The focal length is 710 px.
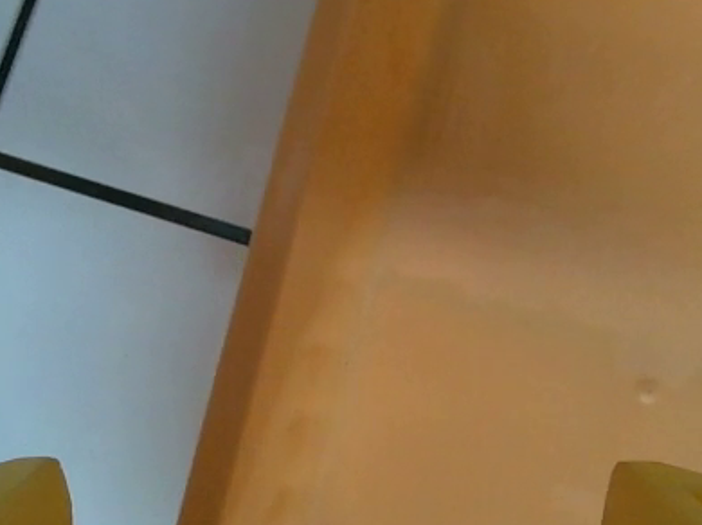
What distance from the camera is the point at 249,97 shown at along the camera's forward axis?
0.550ft

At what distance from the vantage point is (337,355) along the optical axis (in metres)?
0.162

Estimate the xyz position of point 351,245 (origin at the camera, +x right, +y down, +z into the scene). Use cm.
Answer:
(0.0, -0.4, 16.4)

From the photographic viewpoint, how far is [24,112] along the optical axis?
0.168m

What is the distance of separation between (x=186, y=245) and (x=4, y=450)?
6.3 cm

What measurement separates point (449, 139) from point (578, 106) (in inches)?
1.23

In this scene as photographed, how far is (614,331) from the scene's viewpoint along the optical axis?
0.162 metres

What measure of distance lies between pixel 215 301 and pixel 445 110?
0.070 m

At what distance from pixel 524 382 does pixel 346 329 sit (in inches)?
1.63

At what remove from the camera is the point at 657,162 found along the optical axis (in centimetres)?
16.5

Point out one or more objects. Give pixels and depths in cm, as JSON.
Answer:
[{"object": "orange bin", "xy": [330, 160], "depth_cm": 16.6}]

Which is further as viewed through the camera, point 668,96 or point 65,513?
point 668,96

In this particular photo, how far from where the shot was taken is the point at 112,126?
168mm

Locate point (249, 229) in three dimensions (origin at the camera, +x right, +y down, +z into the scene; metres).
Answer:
(-0.024, -0.008, 0.165)

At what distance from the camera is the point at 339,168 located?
0.543 feet

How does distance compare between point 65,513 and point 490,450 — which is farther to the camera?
point 490,450

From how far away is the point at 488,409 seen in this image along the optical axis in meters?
0.161
